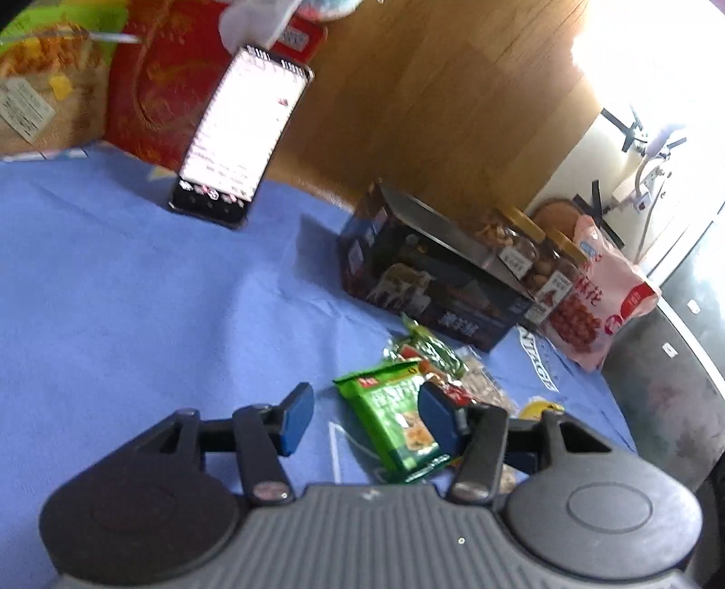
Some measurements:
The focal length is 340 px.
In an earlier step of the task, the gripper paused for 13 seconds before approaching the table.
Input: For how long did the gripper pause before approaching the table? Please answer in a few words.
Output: For 13 seconds.
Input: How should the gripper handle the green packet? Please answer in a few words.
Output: Grip it gently, without crushing it.
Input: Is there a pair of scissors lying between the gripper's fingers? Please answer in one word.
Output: No
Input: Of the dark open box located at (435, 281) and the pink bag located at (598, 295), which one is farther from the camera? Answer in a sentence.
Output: The pink bag lies farther out.
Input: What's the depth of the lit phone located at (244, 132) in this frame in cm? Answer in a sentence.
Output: It's 24 cm away.
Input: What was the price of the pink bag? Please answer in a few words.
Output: The photo cannot tell that.
